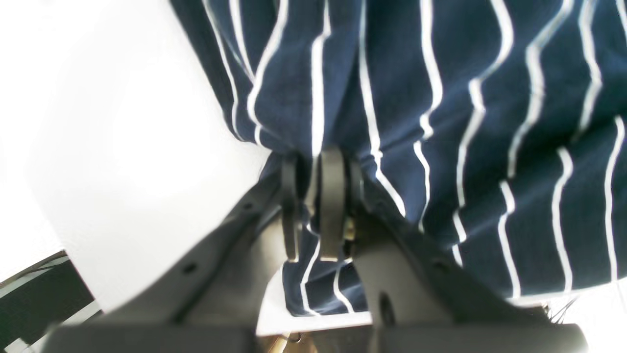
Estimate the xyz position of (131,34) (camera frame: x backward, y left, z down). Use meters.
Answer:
(-0.201, 0.143, -0.111)

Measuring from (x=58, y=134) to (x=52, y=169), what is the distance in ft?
0.160

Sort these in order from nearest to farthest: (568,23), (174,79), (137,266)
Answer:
1. (568,23)
2. (174,79)
3. (137,266)

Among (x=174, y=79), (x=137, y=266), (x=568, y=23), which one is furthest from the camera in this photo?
(x=137, y=266)

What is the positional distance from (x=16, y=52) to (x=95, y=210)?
0.553ft

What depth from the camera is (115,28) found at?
0.204 metres

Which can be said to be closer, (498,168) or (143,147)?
(498,168)

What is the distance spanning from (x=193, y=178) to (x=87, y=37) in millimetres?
144

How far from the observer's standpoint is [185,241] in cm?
24.9

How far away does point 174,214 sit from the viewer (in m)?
0.245

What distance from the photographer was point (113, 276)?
0.303 m

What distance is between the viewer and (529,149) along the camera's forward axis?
0.444 ft

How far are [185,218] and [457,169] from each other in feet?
0.731

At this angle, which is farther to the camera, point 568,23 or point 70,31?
point 70,31

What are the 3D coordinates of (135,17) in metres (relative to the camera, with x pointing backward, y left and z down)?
(-0.196, 0.136, -0.120)

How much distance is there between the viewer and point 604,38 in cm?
11.3

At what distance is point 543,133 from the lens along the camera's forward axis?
0.131m

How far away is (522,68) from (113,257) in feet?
1.283

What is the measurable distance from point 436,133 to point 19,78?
389mm

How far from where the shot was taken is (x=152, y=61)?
20.3cm

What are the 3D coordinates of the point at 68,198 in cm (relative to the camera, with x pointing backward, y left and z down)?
(-29.1, 27.7, 2.1)

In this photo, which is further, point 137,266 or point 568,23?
point 137,266

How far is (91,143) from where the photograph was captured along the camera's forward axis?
0.829 feet
